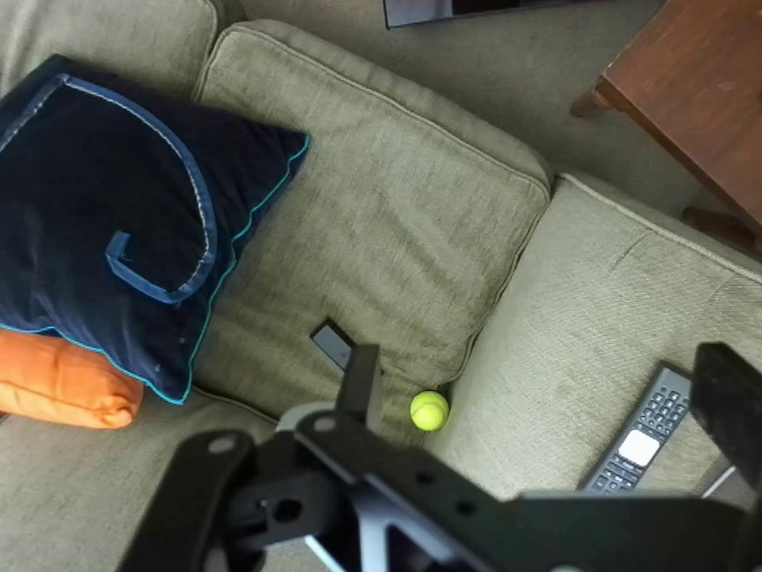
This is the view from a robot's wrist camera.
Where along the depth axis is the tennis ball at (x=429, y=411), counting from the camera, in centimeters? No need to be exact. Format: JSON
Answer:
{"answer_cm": 62}
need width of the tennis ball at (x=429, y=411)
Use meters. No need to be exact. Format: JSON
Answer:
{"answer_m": 0.04}
